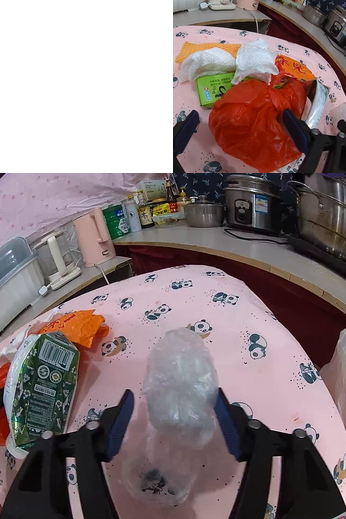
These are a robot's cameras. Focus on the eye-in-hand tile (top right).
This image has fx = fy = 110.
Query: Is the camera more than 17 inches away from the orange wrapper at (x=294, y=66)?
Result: No
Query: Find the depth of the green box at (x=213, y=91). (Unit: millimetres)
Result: 135 millimetres
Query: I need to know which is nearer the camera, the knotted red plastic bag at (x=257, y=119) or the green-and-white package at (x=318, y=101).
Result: The knotted red plastic bag
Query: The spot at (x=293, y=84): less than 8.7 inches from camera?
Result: Yes
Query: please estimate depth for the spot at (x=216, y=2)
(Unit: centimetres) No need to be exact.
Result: 39 centimetres
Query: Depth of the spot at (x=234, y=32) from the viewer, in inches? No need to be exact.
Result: 11 inches
